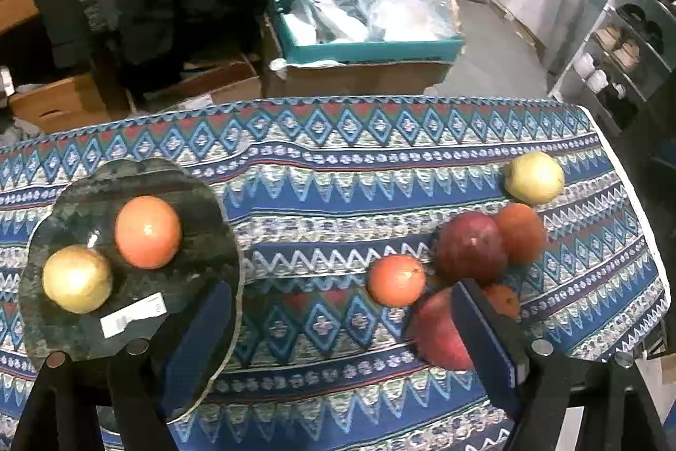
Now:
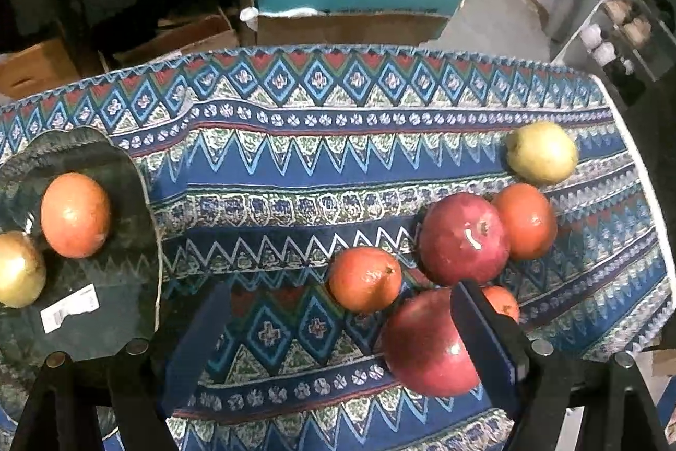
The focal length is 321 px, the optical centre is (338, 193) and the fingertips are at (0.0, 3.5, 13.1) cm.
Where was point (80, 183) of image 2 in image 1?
[156, 205]
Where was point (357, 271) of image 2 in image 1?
[389, 275]
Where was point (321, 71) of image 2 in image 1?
[351, 119]
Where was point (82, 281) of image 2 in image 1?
[147, 290]
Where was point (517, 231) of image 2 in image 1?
[515, 241]
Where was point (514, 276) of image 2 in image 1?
[515, 280]
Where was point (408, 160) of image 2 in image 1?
[424, 190]
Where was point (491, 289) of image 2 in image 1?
[495, 289]
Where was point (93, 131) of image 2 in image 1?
[161, 162]
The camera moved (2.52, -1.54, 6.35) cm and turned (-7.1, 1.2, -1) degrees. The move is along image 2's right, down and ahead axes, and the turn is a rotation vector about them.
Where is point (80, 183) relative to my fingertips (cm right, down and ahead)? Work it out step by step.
Match in image 1: (156, 205)
Lens distortion: too large to triangulate
Estimated depth ≈ 17.6 cm
Right of the camera ≈ -18.6 cm
Down from the camera ≈ -0.7 cm
From the fingertips = (right, down, depth) - fingertips = (-18.6, -0.7, 17.6) - (0.0, 3.5, 13.1) = (-18.6, -4.2, 4.5) cm
Between the fingers? no
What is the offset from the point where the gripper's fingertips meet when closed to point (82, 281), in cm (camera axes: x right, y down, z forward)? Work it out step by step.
Match in image 1: (147, 290)
Lens distortion: too large to triangulate
Estimated depth ≈ 18.9 cm
Right of the camera ≈ -20.6 cm
Down from the camera ≈ 7.0 cm
From the fingertips = (right, down, depth) - fingertips = (-20.6, 7.0, 18.9) - (0.0, 3.5, 13.1) = (-20.6, 3.5, 5.8) cm
Between the fingers? no
